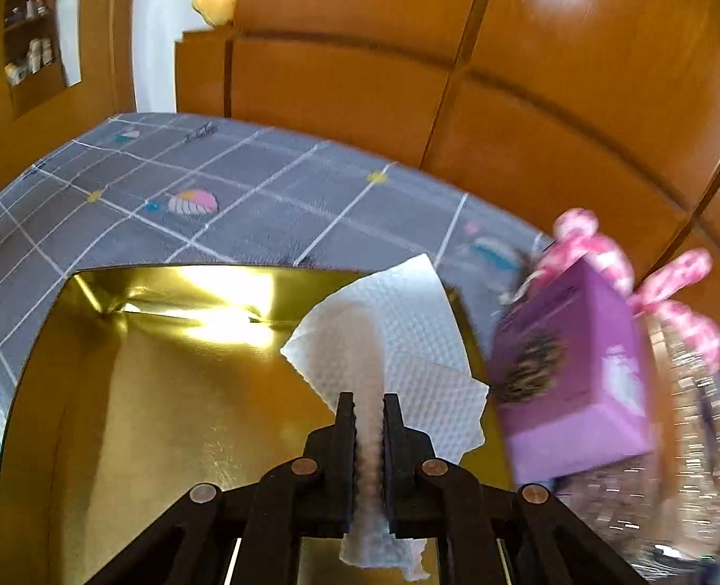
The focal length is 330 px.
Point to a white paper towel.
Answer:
(401, 340)

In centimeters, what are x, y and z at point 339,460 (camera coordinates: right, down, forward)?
(-0.6, 4.5, 7.9)

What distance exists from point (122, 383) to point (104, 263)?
138 mm

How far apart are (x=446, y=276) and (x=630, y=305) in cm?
16.0

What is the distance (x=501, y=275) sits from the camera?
0.297 meters

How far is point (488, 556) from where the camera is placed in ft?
0.139

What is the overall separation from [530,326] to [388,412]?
5.56 inches

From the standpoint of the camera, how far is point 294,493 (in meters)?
0.063

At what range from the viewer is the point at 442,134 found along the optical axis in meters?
0.397

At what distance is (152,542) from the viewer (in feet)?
0.137

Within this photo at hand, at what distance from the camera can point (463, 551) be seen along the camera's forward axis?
4.5cm

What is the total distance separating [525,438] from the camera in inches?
5.30

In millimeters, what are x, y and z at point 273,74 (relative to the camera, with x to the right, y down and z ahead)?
(-140, -355, 430)

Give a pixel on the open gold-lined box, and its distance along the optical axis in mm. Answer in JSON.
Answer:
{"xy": [157, 403], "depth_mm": 170}

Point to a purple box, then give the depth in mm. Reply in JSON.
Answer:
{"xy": [571, 371], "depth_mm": 129}

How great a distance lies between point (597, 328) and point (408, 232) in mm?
215

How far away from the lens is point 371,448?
0.093 m

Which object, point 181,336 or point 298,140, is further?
point 298,140

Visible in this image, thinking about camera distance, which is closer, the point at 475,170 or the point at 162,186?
the point at 162,186
